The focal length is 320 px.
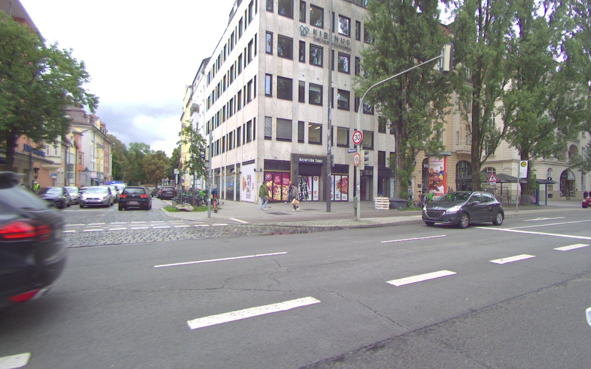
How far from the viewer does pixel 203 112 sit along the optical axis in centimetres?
4662

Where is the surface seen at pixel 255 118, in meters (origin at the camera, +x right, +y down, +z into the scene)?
(-3.13, -4.98, 24.88)

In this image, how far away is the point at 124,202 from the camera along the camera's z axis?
18.9m

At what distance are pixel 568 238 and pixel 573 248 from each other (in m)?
1.89

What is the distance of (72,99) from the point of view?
47.8 feet

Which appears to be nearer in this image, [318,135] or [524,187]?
[318,135]

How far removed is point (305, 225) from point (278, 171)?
1416 cm

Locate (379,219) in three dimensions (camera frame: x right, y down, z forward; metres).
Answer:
(3.77, 1.48, 14.20)

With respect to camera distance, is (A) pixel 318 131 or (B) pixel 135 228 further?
(A) pixel 318 131

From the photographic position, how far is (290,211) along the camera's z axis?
1726cm

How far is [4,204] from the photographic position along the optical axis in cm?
301

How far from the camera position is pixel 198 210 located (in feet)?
58.1

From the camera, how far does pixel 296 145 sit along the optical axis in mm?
26764

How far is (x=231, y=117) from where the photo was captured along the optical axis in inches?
1243

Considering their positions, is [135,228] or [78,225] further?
[135,228]

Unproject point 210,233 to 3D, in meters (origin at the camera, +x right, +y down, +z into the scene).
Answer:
(-2.66, 1.49, 9.91)

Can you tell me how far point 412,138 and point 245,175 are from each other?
13629 millimetres

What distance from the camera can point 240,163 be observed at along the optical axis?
2862 centimetres

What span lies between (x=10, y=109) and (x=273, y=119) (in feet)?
52.3

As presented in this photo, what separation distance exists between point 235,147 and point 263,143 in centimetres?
619

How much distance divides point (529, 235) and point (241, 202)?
1891 cm

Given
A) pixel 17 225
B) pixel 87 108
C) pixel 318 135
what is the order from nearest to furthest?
pixel 17 225 < pixel 87 108 < pixel 318 135

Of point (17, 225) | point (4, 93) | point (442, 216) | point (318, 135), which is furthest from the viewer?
point (318, 135)
